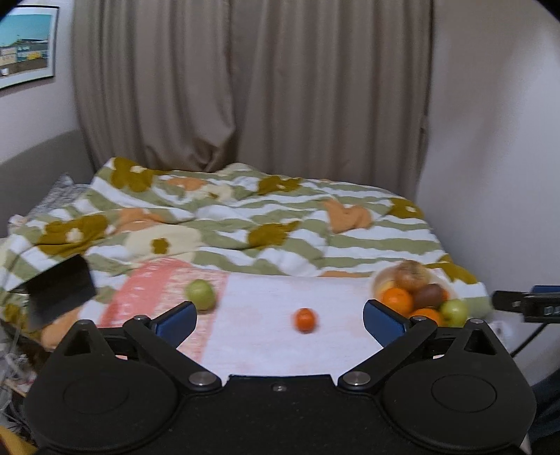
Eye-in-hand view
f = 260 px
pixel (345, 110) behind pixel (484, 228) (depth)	497 mm
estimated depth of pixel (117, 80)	1109 mm
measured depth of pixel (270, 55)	1138 mm
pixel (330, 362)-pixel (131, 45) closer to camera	Pixel (330, 362)
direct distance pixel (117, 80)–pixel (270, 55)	924 mm
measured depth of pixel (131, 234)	838 mm
